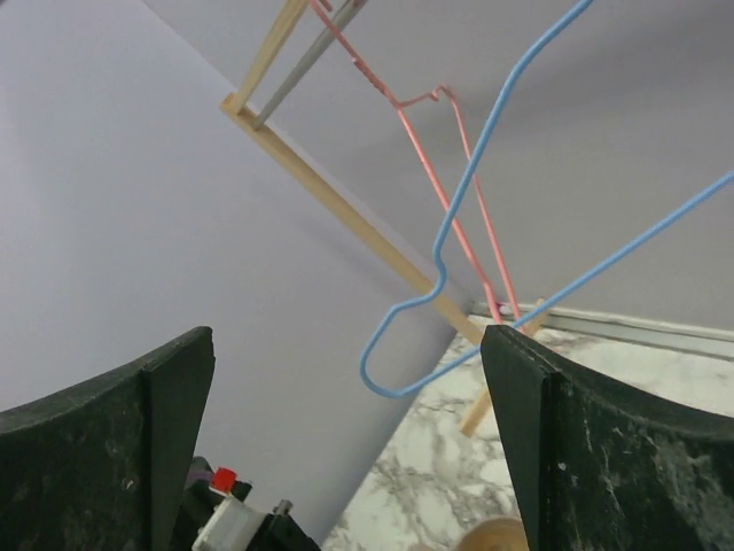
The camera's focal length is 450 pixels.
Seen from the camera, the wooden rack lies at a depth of 55 centimeters.
